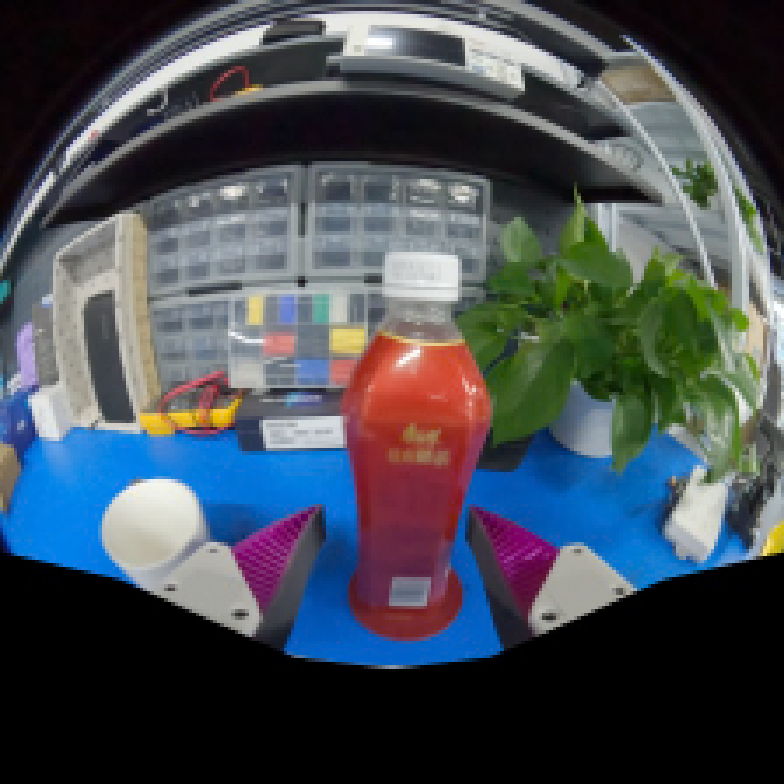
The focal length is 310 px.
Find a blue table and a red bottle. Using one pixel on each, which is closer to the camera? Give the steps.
Blue table: pixel (596, 509), depth ~ 26.3 cm
Red bottle: pixel (418, 467), depth ~ 11.7 cm
Compare the depths: 11.7 < 26.3
Answer: red bottle
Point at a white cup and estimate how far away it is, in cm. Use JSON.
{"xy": [152, 530], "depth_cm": 16.1}
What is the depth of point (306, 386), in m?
0.40
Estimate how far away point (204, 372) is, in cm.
43.8
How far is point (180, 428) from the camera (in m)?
0.37
